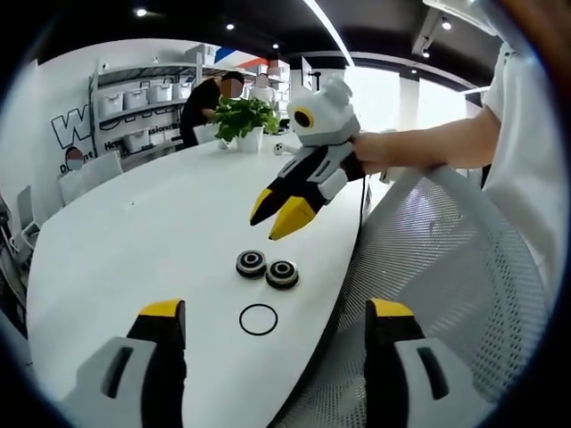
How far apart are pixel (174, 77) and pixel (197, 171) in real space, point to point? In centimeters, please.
269.5 centimetres.
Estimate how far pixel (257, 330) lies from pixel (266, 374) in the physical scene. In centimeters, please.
5.6 centimetres.
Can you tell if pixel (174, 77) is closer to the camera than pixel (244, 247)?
No.
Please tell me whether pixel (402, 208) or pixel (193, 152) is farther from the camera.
Pixel (193, 152).
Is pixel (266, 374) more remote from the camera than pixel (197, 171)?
No.
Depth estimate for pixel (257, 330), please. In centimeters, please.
18.5 centimetres.
